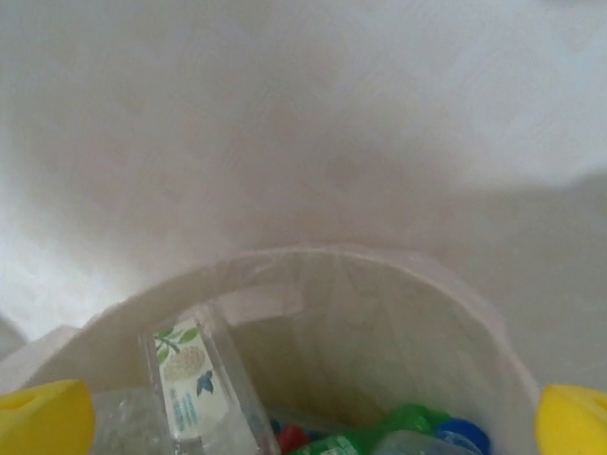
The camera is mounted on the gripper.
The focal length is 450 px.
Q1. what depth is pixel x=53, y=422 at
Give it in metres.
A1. 0.081m

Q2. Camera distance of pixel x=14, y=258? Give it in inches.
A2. 16.8in

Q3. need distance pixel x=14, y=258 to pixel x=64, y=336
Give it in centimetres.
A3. 21.7cm

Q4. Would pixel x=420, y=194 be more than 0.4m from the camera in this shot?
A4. no

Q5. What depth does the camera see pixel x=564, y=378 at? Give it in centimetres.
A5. 35.7cm

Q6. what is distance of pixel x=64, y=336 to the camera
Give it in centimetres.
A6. 26.0cm

